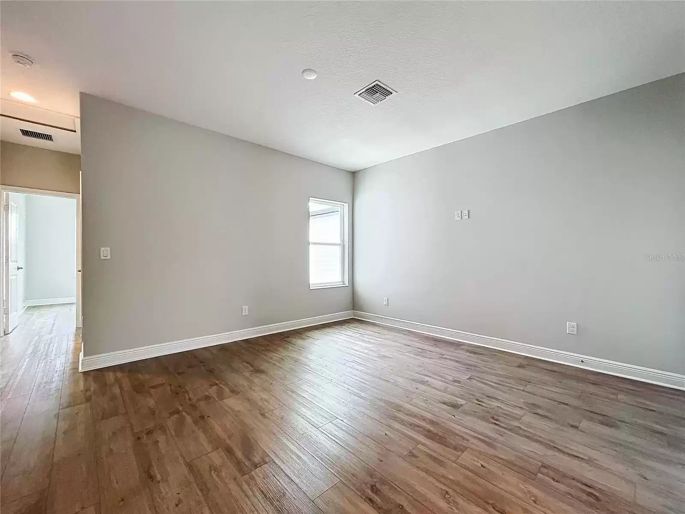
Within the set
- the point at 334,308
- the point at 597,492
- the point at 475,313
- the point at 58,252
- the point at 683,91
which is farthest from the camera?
the point at 58,252

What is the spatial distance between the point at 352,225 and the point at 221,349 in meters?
3.07

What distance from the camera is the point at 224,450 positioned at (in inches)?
64.6

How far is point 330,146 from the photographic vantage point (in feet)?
13.5

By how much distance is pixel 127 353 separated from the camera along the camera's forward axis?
3057 mm

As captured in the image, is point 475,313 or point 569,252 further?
point 475,313

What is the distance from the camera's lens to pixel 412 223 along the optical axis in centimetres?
440

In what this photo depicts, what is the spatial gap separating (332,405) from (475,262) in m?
2.64

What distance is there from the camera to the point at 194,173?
11.6 feet

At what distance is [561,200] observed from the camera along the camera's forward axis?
305 cm

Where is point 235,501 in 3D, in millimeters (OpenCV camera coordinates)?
(-493, 1124, 1288)

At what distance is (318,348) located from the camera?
3.48 m

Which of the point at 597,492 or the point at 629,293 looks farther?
the point at 629,293

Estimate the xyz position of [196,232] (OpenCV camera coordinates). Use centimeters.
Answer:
(-185, -31, 355)

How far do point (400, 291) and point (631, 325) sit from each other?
8.55ft

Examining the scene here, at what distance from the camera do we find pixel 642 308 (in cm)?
262

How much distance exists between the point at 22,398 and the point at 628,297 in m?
5.37

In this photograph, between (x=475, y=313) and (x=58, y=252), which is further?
(x=58, y=252)

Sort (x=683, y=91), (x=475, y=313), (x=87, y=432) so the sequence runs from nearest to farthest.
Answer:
(x=87, y=432), (x=683, y=91), (x=475, y=313)

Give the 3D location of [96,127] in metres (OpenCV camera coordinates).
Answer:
(-2.55, -1.35, 2.91)

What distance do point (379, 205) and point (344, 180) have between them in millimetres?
871

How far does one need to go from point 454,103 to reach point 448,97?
154mm

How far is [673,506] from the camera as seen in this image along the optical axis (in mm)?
1288
